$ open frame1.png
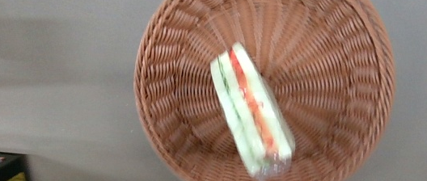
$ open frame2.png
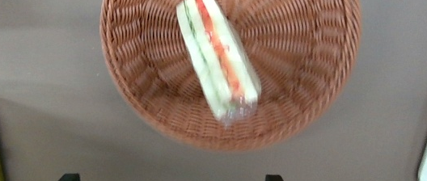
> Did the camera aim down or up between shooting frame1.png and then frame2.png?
down
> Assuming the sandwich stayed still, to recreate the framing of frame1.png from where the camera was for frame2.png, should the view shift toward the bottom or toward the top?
toward the top
